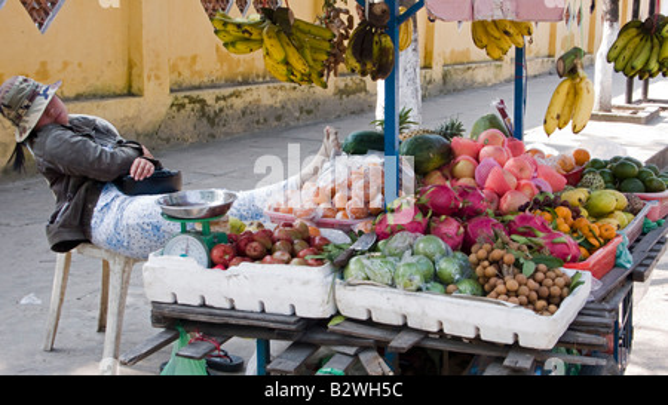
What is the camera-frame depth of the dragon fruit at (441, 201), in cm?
274.8
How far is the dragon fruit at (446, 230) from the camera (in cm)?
260.9
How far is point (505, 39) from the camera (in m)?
4.262
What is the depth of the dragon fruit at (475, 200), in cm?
278.3
